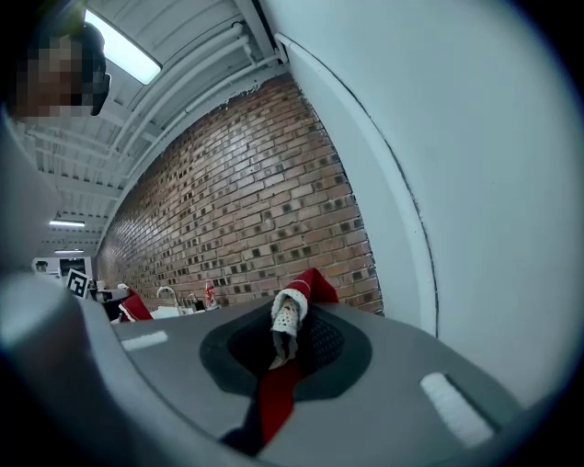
Which is farther out, the spot at pixel column 178, row 217 or the spot at pixel column 356, row 193?
A: the spot at pixel column 178, row 217 B: the spot at pixel column 356, row 193

A

Looking at this photo, what's the depth of the spot at pixel column 297, row 234?
A: 19 centimetres B: 70 centimetres C: 36 centimetres

B

Depth to the spot at pixel column 310, row 186, please.
A: 69 centimetres B: 116 centimetres

A

From the camera, how far is the spot at pixel column 209, row 192?
A: 18 centimetres B: 85 centimetres C: 39 centimetres D: 185 centimetres

B

Camera distance of the spot at pixel column 363, row 181?
A: 84 centimetres B: 46 centimetres

B

What's the depth to the spot at pixel column 207, row 134?
A: 89 centimetres B: 183 centimetres

A

